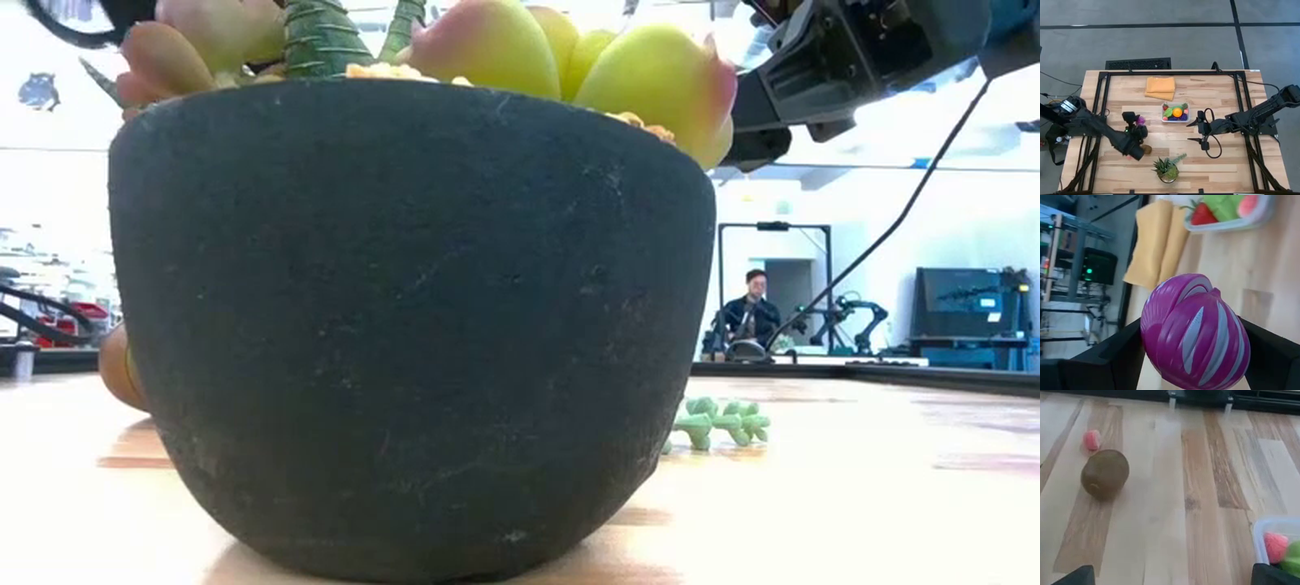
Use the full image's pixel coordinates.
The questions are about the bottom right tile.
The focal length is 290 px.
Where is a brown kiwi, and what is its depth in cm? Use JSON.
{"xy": [1105, 472], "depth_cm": 32.8}
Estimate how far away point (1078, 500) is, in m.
0.350
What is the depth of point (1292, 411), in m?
0.564
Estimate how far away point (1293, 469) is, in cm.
43.3
